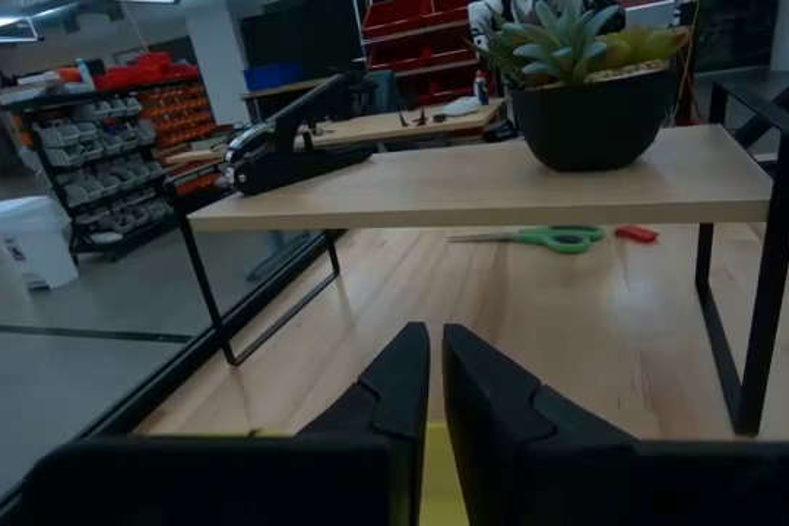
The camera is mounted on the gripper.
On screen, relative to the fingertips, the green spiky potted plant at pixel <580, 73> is higher.
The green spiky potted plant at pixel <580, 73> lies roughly 9.1 inches from the fingertips.
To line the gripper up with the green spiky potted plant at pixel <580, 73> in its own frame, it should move 3.7 inches to the right and 2.7 inches up.
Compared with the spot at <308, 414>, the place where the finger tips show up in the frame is higher.
